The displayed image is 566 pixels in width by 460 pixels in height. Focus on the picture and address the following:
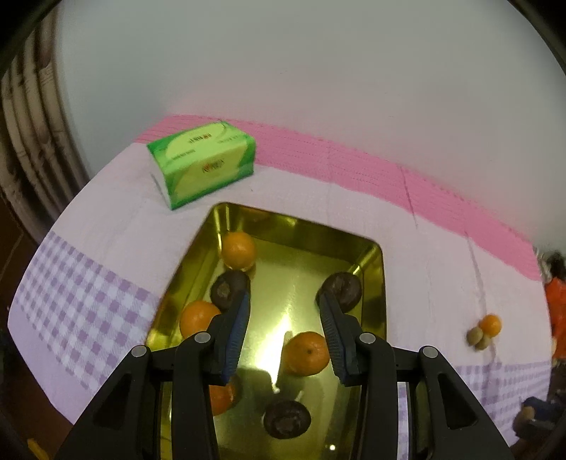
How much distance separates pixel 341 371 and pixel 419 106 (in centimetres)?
45.4

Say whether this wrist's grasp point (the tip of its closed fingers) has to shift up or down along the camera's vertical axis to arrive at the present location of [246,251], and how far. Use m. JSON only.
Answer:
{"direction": "up", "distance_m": 0.023}

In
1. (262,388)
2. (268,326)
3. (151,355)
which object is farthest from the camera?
(268,326)

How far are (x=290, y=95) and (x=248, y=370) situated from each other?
0.448m

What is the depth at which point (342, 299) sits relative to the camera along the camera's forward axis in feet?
0.622

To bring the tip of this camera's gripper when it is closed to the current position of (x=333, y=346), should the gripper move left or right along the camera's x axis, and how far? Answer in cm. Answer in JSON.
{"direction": "right", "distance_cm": 2.1}

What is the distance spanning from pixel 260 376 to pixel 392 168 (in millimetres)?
437

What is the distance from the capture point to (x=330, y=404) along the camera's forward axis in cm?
15.1

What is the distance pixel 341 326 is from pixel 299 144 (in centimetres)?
38.0

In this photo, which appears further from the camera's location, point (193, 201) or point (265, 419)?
point (193, 201)

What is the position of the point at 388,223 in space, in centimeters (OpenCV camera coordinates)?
(15.5, -2.4, 29.8)

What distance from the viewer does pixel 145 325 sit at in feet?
0.545

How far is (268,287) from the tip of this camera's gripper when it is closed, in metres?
0.086

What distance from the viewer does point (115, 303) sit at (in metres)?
0.170

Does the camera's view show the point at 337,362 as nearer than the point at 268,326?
Yes

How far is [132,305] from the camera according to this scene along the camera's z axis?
174 millimetres

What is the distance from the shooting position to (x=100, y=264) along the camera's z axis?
0.623 feet

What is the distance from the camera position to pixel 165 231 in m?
0.233

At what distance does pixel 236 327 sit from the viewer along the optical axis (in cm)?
9.0

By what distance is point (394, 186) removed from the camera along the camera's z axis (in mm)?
362

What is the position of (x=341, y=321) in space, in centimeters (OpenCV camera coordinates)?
(2.6, 3.6, 9.0)

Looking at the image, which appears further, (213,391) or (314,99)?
(314,99)

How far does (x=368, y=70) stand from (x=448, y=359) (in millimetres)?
466

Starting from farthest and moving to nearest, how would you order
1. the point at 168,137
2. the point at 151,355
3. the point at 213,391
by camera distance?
the point at 168,137 > the point at 213,391 > the point at 151,355

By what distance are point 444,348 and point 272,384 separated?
0.691ft

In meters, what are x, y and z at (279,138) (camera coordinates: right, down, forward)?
(-0.009, -0.198, 0.396)

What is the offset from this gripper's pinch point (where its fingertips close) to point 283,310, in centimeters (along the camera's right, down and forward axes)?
(-0.1, 3.4, 7.1)
